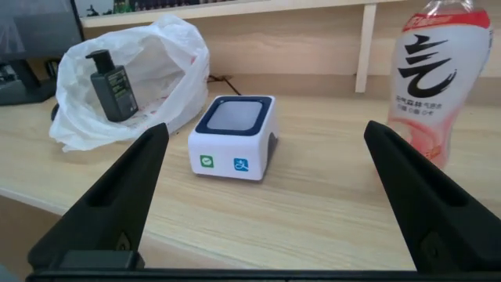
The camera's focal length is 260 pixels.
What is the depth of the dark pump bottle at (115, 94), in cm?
49.2
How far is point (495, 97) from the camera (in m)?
0.431
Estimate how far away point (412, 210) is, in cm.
8.7
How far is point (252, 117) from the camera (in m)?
0.347
